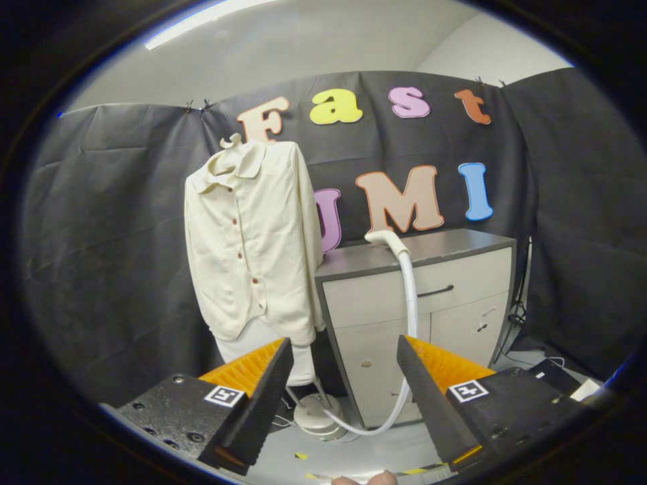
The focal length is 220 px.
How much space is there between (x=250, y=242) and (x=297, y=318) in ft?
0.83

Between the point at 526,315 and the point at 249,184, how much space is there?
1697mm

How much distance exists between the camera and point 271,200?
54.1 cm

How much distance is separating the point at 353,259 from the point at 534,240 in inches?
41.55

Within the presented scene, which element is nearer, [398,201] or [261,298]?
[261,298]

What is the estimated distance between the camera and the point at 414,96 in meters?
0.76

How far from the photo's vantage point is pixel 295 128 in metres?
0.85

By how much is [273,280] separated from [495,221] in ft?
3.25

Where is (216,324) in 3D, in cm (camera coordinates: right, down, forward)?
(-33.3, 27.8, 57.4)

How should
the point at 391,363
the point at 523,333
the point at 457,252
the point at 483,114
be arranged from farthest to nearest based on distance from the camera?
the point at 523,333 → the point at 483,114 → the point at 391,363 → the point at 457,252

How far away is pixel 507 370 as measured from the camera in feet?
0.19

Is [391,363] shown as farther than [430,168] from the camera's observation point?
No

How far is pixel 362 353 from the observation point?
1.716 feet

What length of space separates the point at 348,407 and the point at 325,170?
1244 millimetres

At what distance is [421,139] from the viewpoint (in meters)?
0.81

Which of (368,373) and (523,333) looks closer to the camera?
(368,373)

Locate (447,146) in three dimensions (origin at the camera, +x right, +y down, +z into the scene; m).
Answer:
(0.540, -0.509, 0.793)

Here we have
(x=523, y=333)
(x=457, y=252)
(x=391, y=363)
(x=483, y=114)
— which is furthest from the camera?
(x=523, y=333)

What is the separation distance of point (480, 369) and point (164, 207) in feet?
3.21

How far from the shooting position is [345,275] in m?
0.49

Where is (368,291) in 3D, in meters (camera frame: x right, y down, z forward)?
(0.101, 0.128, 0.486)

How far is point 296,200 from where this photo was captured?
1.790 feet

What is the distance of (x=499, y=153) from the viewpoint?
74.5 cm
